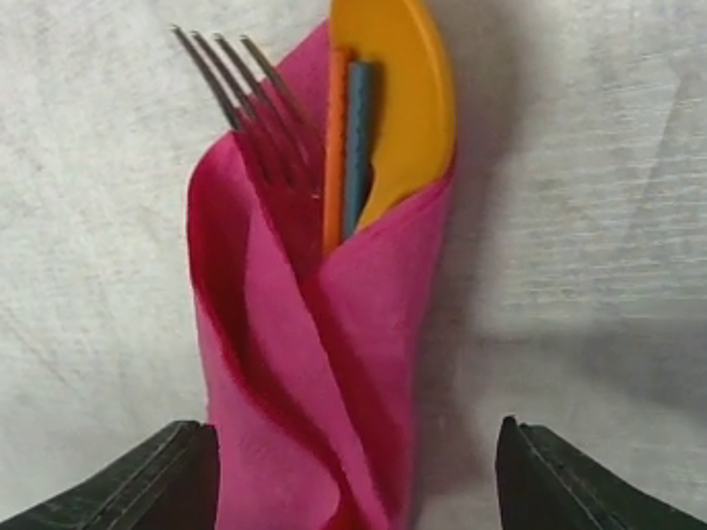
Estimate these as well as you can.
How far does the orange spoon located at 392,50 sit from the fork located at 244,83? Tell me briefly. I'd say 53 millimetres.
How far does the surface at 108,9 sit from the surface at 268,285? Tell me briefly. I'd say 96 millimetres.
How far does the surface at 31,85 sit from the surface at 87,102? Tell me briefly. I'd say 29 millimetres.
How far does the surface at 530,339 sit from the surface at 71,139? Tell me briefly. I'd say 160 millimetres.
